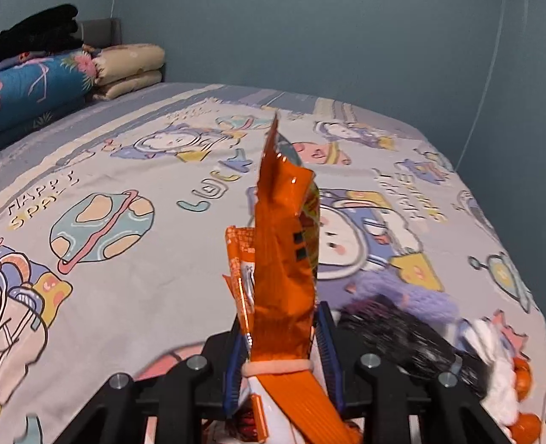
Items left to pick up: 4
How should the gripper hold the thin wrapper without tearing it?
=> Gently, with a light grip
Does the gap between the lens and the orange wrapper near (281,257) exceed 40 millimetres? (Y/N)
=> Y
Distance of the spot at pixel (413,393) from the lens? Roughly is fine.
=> 57 millimetres
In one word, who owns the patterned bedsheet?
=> Unknown
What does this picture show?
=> A black gripper holds an orange wrapper over a bed with a cartoon-print sheet, with folded bedding at the back and some small items on the right.
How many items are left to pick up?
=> 4 items
